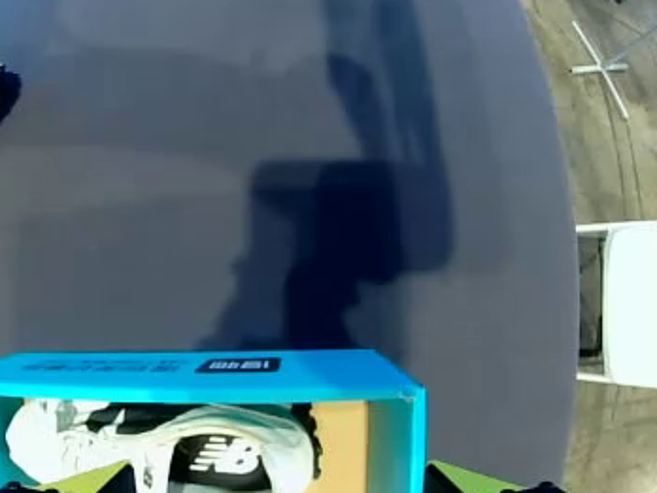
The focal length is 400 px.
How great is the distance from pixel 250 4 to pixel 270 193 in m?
0.227

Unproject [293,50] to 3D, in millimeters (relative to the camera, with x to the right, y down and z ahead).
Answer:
(-30, -203, 374)

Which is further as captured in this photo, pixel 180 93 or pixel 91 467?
pixel 180 93

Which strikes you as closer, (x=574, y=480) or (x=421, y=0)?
(x=421, y=0)

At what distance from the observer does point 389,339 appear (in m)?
0.347

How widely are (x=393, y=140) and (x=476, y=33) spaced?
193 mm

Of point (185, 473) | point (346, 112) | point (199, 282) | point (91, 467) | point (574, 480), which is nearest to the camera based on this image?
point (91, 467)

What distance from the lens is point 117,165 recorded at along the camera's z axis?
34.6 cm

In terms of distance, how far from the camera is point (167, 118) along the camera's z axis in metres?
0.356

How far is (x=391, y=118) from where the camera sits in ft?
1.224

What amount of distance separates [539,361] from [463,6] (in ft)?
1.343

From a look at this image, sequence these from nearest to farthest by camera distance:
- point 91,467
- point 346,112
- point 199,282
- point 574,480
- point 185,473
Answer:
1. point 91,467
2. point 185,473
3. point 199,282
4. point 346,112
5. point 574,480

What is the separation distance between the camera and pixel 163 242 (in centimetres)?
34.0

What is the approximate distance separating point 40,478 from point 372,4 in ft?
1.907

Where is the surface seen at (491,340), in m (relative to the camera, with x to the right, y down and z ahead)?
(0.160, 0.085, 0.356)

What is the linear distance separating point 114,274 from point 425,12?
435 mm

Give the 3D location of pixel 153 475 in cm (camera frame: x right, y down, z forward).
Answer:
(-11.2, 14.5, 20.9)

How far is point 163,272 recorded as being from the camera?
337mm

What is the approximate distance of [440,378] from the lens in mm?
347

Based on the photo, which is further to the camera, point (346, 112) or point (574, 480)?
point (574, 480)

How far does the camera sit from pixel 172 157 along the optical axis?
0.351 meters

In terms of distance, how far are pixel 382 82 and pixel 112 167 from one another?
0.909 ft

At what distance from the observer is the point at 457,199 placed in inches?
14.53
